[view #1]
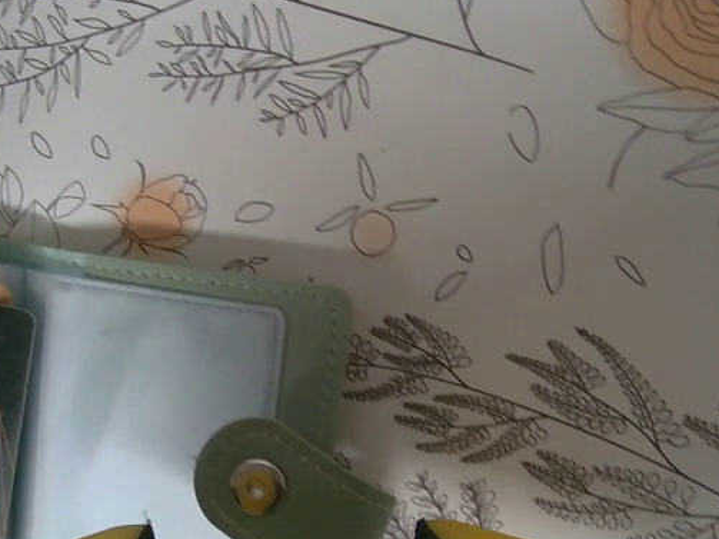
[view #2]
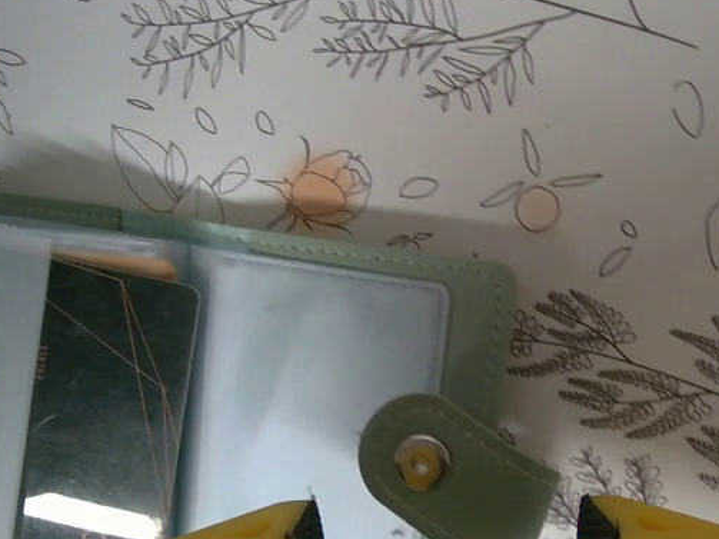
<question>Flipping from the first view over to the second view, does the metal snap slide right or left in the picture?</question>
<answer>right</answer>
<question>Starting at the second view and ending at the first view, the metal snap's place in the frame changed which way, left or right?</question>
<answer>left</answer>
